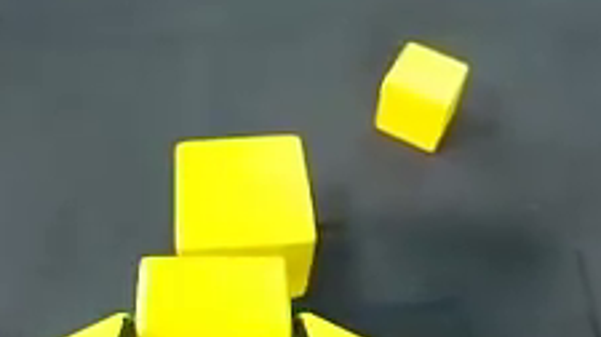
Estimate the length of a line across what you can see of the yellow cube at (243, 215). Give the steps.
Physical span ≈ 3.0 cm
Endpoints: (174, 215), (313, 215)
Apparent span = 313 - 174 = 139 px
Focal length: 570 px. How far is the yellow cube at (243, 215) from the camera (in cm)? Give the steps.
Depth = focal length · physical span / apparent span = 570 · 3.0 / 139 = 12.3 cm
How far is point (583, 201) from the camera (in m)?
0.215
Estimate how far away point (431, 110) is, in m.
0.227
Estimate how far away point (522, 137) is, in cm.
24.1
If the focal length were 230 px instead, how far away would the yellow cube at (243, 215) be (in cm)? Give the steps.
Depth = focal length · physical span / apparent span = 230 · 3.0 / 139 = 5.0 cm
